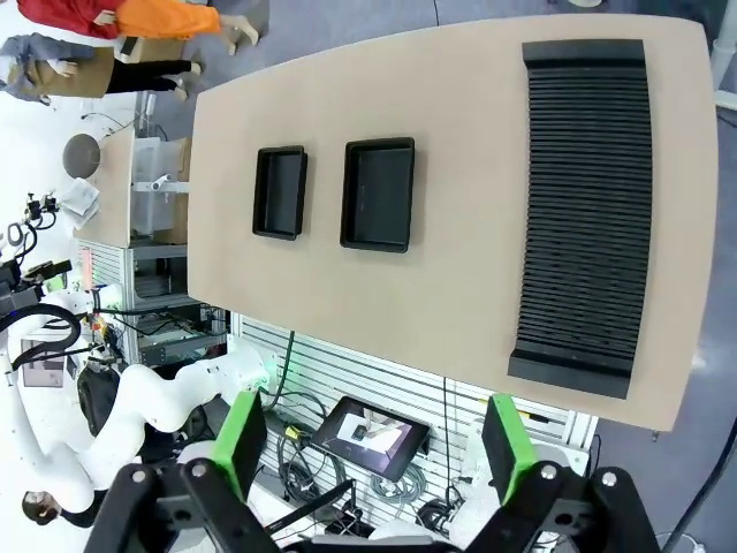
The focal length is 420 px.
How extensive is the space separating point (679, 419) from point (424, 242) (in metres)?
1.26

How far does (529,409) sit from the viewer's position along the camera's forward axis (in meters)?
0.73

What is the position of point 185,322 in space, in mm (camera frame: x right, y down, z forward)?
(-1194, 219, 2528)

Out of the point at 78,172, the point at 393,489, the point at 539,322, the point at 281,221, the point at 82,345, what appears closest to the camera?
the point at 539,322

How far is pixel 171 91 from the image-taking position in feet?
9.15

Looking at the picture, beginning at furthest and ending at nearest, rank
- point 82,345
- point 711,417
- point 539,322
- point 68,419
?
point 68,419 > point 82,345 > point 711,417 > point 539,322

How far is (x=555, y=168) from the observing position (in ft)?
1.69

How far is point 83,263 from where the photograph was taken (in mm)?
2241

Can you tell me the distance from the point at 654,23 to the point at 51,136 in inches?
145.88

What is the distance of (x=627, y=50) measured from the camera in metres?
0.40

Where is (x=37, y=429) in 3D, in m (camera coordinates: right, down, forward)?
(-2.561, 1.088, 2.326)

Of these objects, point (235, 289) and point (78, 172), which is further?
point (78, 172)

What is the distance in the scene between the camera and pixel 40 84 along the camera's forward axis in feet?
5.52

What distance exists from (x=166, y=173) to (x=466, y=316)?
2055 mm

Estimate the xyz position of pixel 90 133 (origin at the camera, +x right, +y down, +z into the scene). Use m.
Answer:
(-2.331, -1.307, 2.742)

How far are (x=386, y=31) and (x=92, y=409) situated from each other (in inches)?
92.21

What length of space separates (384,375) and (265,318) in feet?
0.99

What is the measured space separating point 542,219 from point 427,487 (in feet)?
2.20

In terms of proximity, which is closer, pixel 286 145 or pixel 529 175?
pixel 529 175

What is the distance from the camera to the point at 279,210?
867mm

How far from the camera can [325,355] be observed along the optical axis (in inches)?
40.46

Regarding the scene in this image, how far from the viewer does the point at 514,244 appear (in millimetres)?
586

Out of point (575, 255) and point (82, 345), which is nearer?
point (575, 255)
